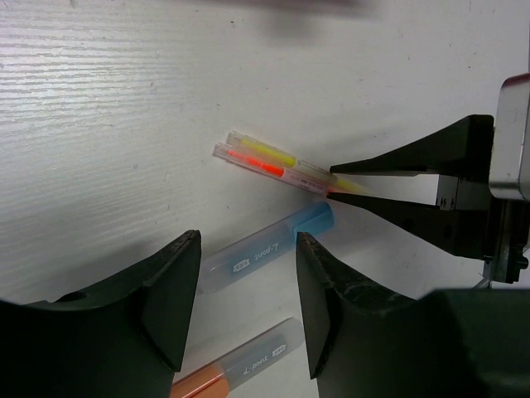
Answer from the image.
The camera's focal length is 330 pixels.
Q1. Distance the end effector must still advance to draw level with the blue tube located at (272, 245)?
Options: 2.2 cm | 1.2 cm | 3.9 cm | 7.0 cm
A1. 3.9 cm

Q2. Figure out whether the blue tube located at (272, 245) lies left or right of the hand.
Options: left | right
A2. right

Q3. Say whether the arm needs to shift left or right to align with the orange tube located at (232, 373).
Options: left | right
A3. left

